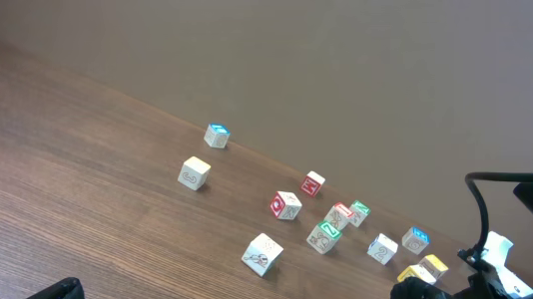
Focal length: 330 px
[request] From this view, does the numbered cube at (265, 250) appear narrower than 6 cm? (Y/N)
[reply] Y
[request] Is the pinched cube at (284, 204) wider than 1.9 cm in width? (Y/N)
[reply] Y
[request] In camera-relative terms, what left/right, up/down and forward/back movement carries the numbered cube at (265, 250) to the position of the pinched cube at (284, 204)? In cm, please.
[reply] right 3.4 cm, then up 4.1 cm, then forward 10.5 cm
